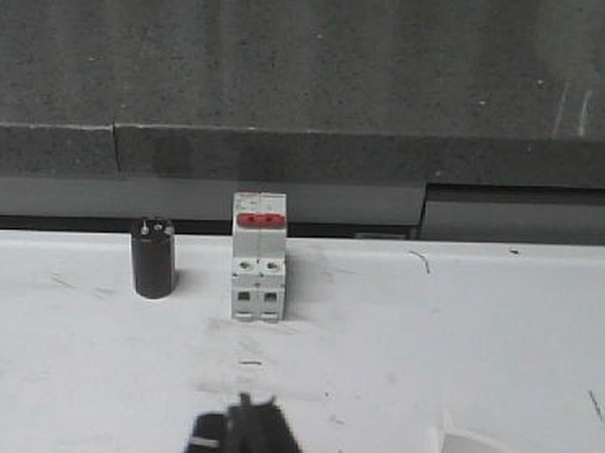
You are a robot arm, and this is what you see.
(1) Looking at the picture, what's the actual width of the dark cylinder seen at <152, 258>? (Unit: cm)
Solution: 2.9 centimeters
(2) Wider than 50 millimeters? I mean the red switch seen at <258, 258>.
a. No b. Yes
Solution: a. No
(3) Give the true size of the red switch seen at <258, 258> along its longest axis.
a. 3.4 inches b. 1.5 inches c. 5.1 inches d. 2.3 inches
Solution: a. 3.4 inches
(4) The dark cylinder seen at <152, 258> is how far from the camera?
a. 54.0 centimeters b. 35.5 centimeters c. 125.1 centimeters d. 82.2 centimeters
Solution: a. 54.0 centimeters
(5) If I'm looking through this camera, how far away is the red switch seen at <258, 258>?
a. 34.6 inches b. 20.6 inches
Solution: b. 20.6 inches
